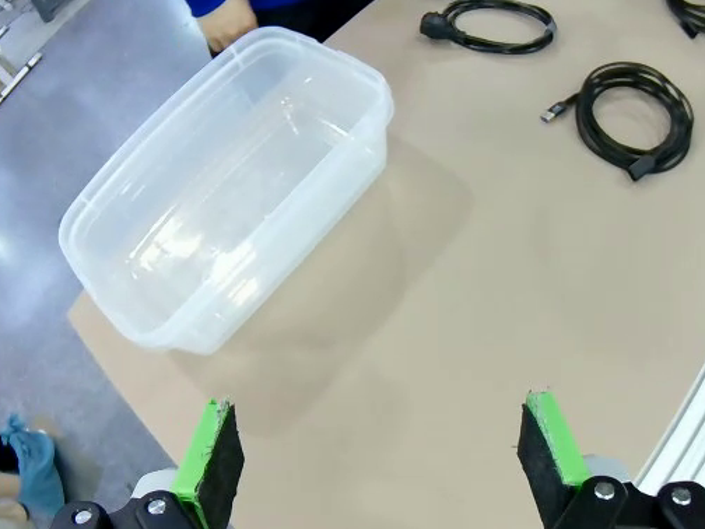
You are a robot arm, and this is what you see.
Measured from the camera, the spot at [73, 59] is 2391mm away.
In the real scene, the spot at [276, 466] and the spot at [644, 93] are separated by 588mm, point to point.
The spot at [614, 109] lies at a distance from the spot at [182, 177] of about 511mm.
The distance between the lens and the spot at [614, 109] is 519mm.
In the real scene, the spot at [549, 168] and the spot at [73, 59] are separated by 2801mm, point to point.
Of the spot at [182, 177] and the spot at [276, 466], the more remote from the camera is the spot at [182, 177].
